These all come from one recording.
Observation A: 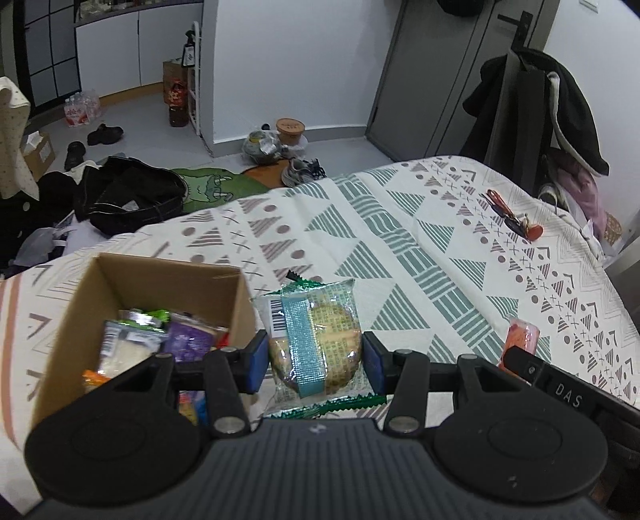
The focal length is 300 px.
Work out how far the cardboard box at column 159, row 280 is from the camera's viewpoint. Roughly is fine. 25 centimetres
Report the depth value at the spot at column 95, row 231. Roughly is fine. 72 centimetres
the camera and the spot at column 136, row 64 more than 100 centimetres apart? Yes
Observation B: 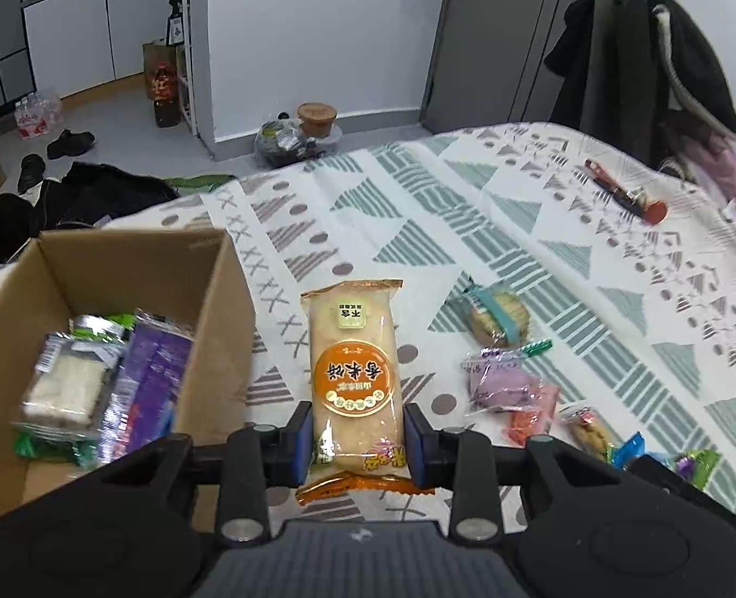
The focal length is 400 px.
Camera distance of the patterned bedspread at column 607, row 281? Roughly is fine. 37 centimetres
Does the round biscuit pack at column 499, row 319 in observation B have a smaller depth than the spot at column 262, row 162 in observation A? Yes
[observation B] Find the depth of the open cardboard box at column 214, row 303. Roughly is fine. 19 centimetres
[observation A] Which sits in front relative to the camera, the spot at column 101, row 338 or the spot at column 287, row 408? The spot at column 287, row 408
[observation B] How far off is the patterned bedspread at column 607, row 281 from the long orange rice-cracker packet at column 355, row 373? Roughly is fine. 35 centimetres
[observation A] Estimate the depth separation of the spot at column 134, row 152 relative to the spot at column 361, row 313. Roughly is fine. 91 centimetres
